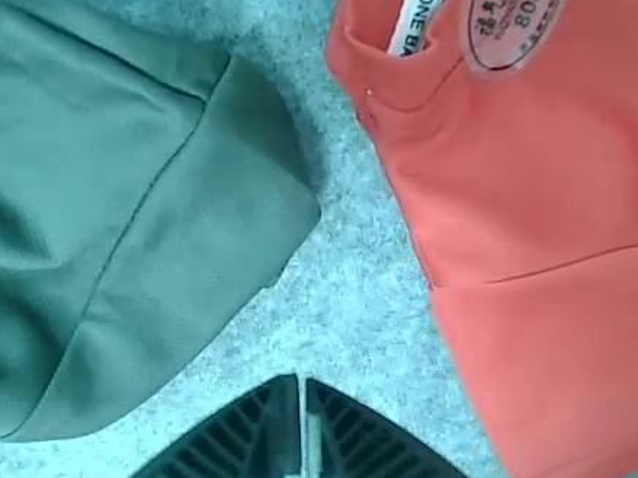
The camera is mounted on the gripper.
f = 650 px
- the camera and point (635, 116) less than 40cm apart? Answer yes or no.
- Yes
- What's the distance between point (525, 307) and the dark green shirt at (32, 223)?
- Approximately 13.9cm
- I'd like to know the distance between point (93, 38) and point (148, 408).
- Approximately 12.4cm
